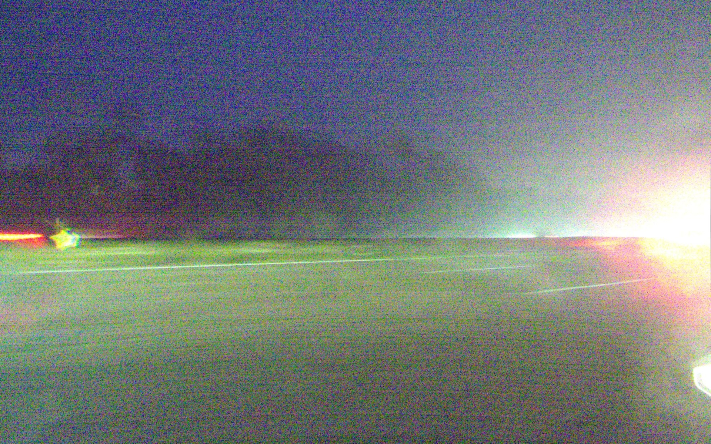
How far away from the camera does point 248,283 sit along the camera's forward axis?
27.9 ft

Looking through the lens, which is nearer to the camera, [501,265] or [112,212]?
[501,265]

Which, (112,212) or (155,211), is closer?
(112,212)

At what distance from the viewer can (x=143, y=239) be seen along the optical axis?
12.0 meters

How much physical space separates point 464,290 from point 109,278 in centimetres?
844

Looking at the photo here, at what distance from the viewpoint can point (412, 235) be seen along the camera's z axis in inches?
850

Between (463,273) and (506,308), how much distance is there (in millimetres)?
4404

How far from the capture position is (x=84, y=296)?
6.92m

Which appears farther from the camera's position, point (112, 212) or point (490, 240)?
point (112, 212)

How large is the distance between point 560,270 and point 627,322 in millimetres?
7135

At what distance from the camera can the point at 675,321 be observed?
19.6 feet

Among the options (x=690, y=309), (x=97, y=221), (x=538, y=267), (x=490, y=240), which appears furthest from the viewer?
(x=97, y=221)

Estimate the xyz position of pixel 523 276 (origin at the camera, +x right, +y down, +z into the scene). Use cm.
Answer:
(471, 141, 1042)

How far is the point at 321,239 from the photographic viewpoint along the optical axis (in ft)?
50.1

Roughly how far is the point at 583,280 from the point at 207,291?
9.77 meters

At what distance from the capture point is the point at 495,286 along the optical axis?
8.87 metres

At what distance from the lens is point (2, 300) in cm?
648

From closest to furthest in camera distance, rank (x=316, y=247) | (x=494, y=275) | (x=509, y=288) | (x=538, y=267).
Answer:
(x=509, y=288) → (x=494, y=275) → (x=538, y=267) → (x=316, y=247)

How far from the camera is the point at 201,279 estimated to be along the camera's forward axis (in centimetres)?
903

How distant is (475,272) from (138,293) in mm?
9012

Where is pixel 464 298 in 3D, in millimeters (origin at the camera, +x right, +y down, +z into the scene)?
(2208, 1463, 7542)

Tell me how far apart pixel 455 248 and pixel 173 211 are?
105 feet

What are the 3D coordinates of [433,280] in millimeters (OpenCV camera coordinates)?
(1992, 1419, 9641)
